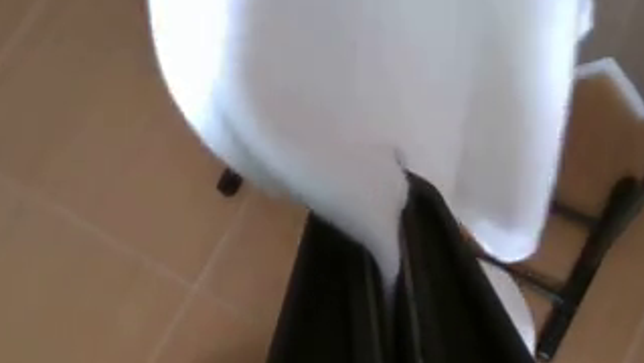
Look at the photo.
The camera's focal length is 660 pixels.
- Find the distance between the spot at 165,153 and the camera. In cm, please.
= 157.2
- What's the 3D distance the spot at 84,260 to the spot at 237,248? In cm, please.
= 36.1
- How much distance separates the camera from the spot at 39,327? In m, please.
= 1.437
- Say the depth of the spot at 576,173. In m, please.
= 1.386
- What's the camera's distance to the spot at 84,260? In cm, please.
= 148.7
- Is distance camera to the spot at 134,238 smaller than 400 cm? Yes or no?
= Yes.
